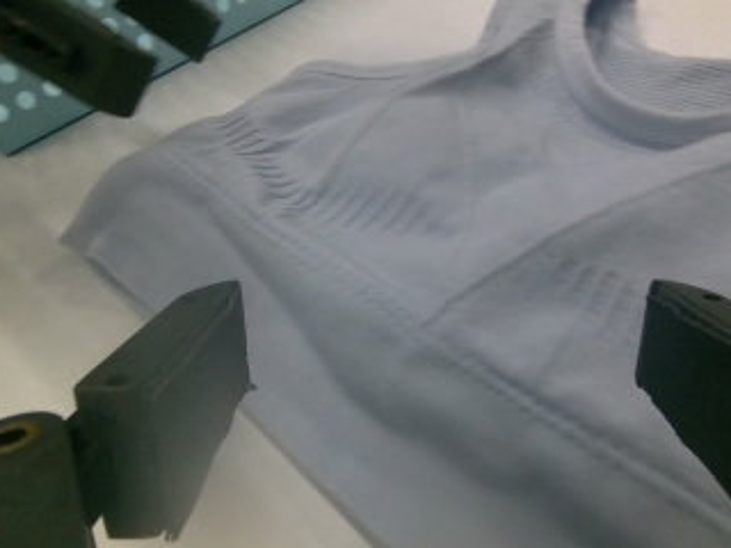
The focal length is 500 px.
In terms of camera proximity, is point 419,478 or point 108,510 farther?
point 419,478

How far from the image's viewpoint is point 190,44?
0.228 meters

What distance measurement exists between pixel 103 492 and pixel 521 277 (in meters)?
0.147

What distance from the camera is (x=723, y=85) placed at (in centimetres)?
23.0

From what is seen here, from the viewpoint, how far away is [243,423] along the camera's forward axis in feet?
0.530

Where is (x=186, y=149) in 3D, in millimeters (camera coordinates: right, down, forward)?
(-94, -66, 267)

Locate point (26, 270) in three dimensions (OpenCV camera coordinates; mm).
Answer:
(-148, -2, 227)

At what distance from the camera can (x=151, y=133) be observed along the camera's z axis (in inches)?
11.23

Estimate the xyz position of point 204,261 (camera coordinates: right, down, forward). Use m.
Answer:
(-0.067, -0.005, 0.212)

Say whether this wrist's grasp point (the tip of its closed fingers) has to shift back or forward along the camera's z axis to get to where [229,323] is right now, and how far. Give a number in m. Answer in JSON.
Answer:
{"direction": "back", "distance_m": 0.019}

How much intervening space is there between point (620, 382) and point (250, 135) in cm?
21.2

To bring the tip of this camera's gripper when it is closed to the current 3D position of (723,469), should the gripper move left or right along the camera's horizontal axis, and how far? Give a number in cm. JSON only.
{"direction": "right", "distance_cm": 3.9}

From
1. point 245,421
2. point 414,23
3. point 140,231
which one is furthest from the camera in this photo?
point 414,23

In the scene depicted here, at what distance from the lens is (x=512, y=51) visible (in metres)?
0.261

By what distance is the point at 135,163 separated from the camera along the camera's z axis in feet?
0.870

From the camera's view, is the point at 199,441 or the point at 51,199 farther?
the point at 51,199

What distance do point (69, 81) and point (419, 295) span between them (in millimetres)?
132

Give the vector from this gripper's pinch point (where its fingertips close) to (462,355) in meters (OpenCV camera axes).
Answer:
(0.016, 0.020, 0.051)

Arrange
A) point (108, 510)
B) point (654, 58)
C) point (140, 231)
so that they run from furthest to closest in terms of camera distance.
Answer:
point (654, 58)
point (140, 231)
point (108, 510)

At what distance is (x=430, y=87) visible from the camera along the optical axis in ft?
0.886

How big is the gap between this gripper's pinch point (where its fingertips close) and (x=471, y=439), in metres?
0.056

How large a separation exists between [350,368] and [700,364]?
10.9cm

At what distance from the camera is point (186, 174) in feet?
0.828

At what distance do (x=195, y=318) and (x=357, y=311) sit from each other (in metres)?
0.100

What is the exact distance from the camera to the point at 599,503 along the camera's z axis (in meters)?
0.127

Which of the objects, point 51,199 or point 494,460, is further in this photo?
point 51,199

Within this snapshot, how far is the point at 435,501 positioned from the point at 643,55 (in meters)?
0.255
